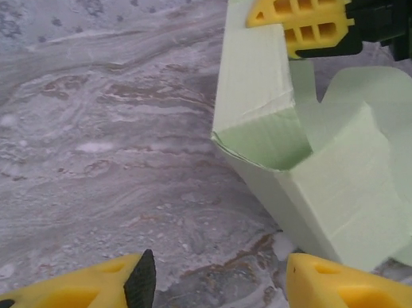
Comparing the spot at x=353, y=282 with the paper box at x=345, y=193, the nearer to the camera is the spot at x=353, y=282.
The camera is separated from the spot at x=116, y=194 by 23.6 centimetres.
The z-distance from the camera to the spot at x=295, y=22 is 17.6 centimetres.
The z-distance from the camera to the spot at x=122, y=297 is 6.7 centimetres.
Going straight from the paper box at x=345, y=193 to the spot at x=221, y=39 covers 32.3 centimetres.
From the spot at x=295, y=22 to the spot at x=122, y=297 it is 16.7 centimetres.
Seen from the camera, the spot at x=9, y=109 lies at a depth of 32.7 centimetres.
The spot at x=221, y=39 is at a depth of 39.8 centimetres.
